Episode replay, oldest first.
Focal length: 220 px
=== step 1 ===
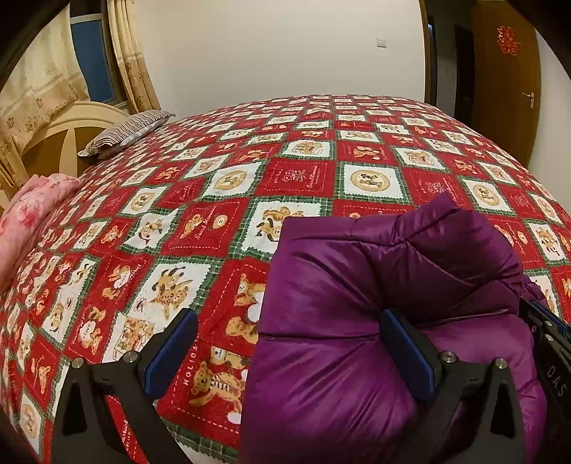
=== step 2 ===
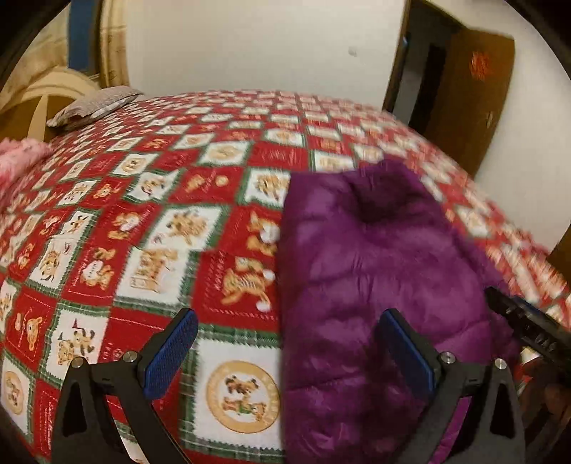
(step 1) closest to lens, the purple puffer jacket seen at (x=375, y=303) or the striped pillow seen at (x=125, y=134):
the purple puffer jacket
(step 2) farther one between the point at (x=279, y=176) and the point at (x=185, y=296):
the point at (x=279, y=176)
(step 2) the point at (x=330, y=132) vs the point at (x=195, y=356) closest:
the point at (x=195, y=356)
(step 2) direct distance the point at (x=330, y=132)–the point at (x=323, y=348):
49.9 cm
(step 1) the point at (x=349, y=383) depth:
7.6 cm
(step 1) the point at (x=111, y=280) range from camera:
20.2 cm
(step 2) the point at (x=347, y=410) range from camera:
9.5 cm
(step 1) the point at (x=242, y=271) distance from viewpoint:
18.7 cm
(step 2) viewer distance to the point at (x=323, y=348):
11.3 cm
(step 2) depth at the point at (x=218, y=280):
18.5 cm
